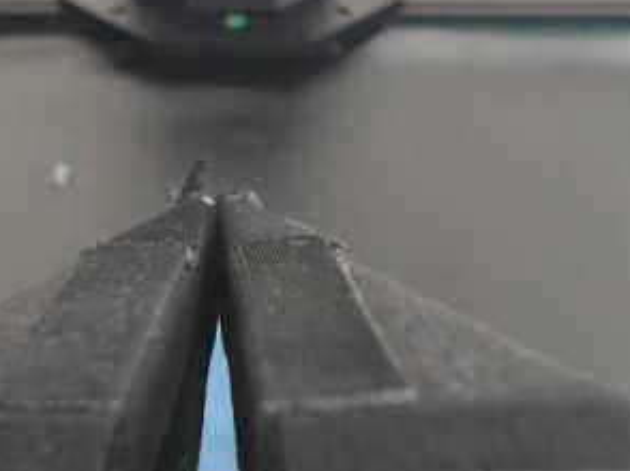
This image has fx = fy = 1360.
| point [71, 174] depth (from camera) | 59.2 cm |
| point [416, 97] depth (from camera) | 66.7 cm |
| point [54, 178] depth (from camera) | 59.0 cm |
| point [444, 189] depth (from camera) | 59.5 cm |
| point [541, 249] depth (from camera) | 56.1 cm |
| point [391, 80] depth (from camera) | 68.0 cm |
